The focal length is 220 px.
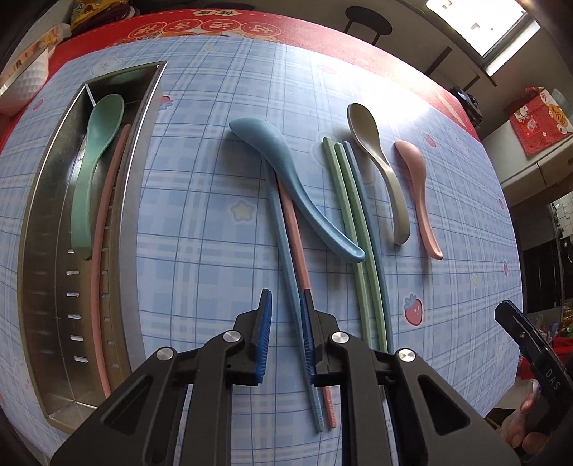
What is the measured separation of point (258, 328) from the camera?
0.080m

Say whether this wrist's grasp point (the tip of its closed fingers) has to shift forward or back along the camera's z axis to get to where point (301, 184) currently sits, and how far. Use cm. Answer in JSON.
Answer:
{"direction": "forward", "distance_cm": 2.5}

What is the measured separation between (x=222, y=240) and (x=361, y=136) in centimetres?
15.9

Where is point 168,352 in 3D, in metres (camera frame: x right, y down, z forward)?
(-0.040, 0.039, 0.061)

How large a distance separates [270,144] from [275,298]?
0.348 ft

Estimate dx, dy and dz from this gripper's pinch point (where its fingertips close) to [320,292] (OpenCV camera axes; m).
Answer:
(0.024, 0.002, 0.015)

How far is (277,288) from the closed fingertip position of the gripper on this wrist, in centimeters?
1.1

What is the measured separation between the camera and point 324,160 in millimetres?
181

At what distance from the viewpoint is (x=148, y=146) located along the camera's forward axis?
0.458ft

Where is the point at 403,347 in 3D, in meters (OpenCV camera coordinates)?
(0.100, 0.092, 0.150)

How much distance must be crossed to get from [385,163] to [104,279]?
245 millimetres

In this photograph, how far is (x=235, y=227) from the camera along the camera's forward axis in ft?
0.472

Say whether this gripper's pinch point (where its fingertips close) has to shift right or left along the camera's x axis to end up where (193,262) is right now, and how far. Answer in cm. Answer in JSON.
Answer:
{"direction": "left", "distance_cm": 5.8}

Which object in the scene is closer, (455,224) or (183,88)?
(183,88)

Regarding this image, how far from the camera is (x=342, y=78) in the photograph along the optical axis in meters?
0.240

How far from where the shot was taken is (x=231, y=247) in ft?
0.458

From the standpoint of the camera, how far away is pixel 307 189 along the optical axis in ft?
0.546

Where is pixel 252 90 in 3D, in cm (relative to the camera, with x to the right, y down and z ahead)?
(-3.3, -15.1, 18.7)

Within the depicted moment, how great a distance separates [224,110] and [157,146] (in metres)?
0.069

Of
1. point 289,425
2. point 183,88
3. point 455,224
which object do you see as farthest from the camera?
point 455,224

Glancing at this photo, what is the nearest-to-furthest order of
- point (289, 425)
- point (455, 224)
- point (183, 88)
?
point (289, 425) < point (183, 88) < point (455, 224)

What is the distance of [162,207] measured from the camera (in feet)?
0.441

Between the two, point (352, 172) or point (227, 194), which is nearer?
point (227, 194)

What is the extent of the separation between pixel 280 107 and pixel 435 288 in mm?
234

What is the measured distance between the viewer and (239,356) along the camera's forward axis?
0.067 metres

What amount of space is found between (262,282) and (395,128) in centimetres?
24.8
